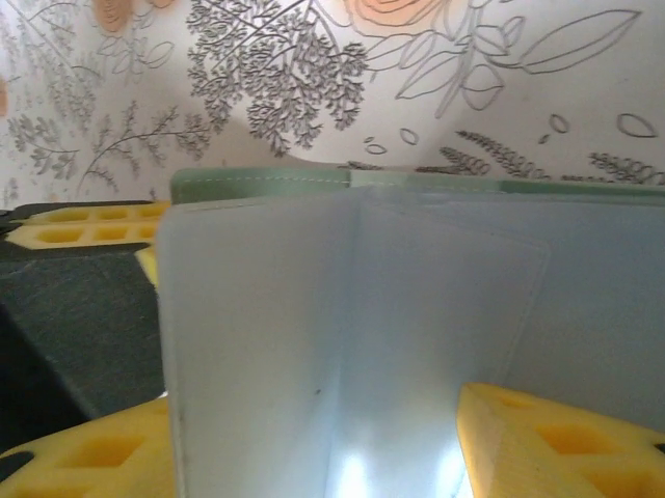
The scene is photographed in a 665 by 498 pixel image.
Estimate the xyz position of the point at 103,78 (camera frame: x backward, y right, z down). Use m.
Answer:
(-0.194, -0.113, -0.083)

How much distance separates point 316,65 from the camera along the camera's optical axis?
119mm

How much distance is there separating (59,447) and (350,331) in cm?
6.5

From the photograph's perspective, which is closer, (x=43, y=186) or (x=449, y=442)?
(x=449, y=442)

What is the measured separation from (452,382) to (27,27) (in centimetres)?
30.3

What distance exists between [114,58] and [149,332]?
0.489ft

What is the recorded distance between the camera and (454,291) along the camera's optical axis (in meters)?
0.099

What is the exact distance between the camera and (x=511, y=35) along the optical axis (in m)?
0.087

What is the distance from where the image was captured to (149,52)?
0.169 m

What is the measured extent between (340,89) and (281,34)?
0.098 ft

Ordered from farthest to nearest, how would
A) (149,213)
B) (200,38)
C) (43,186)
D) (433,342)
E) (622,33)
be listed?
1. (43,186)
2. (200,38)
3. (149,213)
4. (433,342)
5. (622,33)

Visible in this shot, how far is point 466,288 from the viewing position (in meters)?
0.099

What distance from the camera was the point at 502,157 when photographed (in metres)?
0.092

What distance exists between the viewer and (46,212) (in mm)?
114

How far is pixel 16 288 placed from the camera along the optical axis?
0.273 feet

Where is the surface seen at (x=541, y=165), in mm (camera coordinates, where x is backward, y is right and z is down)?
(-87, 45, -18)

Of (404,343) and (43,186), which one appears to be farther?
(43,186)
